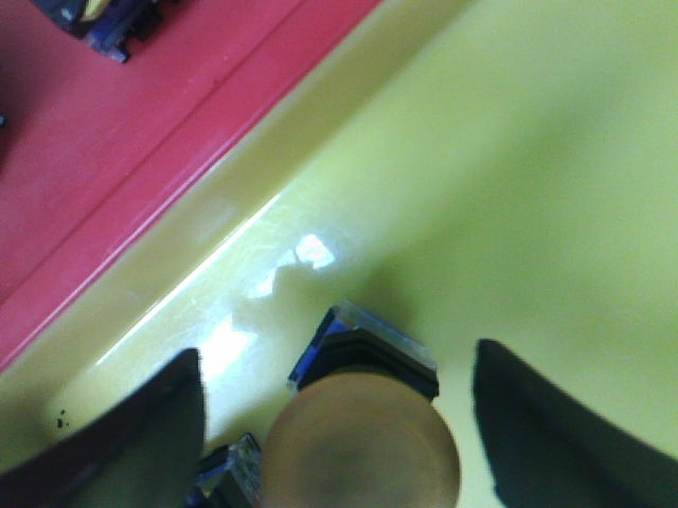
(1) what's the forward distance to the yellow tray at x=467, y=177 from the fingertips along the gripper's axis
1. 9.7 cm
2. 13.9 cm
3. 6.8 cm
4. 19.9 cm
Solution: 3
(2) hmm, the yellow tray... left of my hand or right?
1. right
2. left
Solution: 1
